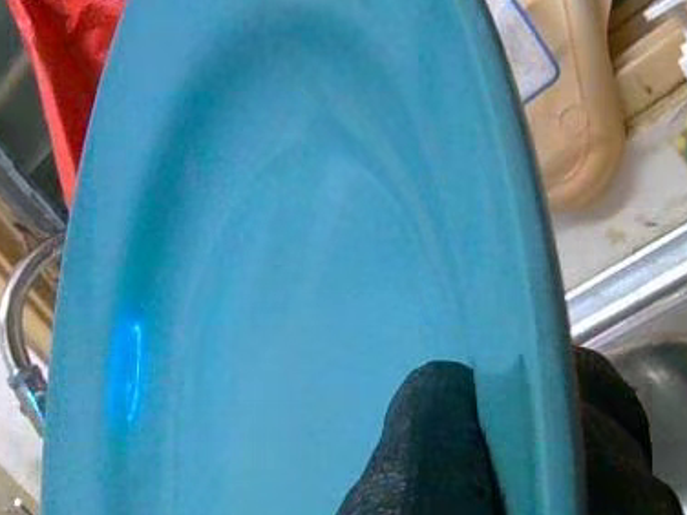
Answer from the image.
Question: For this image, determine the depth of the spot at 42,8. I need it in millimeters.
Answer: Maybe 737 mm.

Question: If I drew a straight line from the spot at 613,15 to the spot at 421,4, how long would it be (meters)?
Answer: They're about 0.511 m apart.

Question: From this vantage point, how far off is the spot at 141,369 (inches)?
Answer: That's 8.8 in.

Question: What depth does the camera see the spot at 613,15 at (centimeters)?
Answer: 53.2 cm from the camera.

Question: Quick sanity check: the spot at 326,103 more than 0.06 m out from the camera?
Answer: yes

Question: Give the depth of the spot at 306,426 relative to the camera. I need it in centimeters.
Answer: Maybe 14.7 cm.

